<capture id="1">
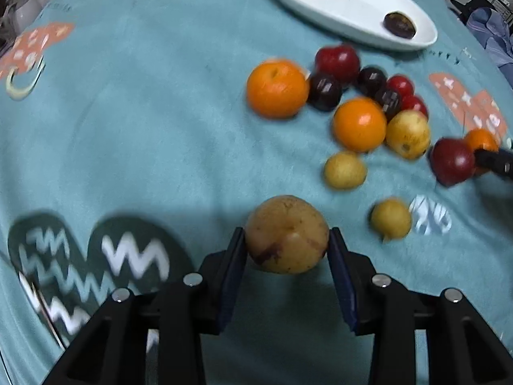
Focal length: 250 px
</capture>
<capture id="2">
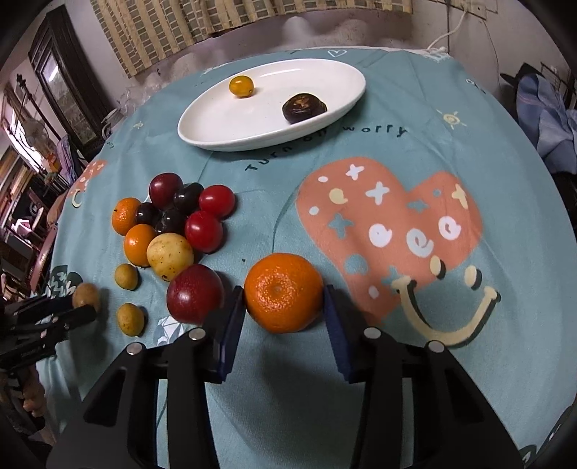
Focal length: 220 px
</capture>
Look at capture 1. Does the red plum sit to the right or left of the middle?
Right
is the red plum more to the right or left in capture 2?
Left
